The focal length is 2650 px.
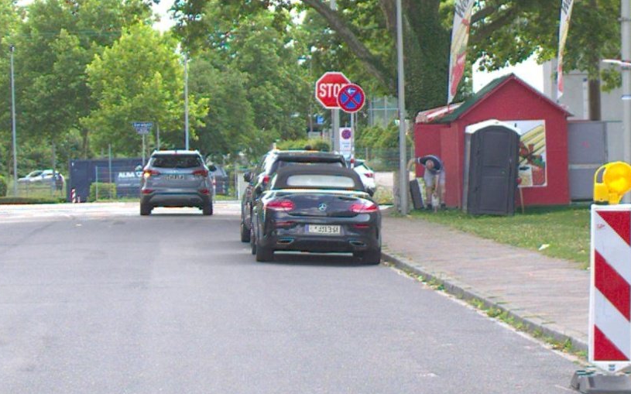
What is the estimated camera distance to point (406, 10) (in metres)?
65.8

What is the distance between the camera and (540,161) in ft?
198

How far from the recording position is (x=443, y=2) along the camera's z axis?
66913mm

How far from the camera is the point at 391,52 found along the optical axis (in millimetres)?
67991

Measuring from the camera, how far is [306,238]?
37901 millimetres

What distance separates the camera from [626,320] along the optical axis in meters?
17.7

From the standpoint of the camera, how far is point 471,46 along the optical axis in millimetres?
67080

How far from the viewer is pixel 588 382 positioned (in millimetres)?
17778

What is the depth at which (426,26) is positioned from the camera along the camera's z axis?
65783mm
